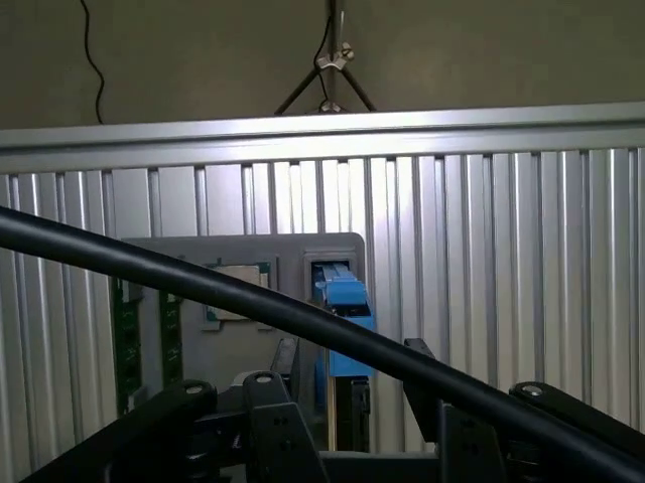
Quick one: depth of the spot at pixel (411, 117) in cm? 32.8 centimeters
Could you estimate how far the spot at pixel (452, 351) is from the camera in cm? 33.3 centimeters
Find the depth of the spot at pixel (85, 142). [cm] 32.9 centimeters
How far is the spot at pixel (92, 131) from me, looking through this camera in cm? 33.0 centimeters
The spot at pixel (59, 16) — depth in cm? 118.9 centimeters
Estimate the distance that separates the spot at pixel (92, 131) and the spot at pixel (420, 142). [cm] 27.5 centimeters
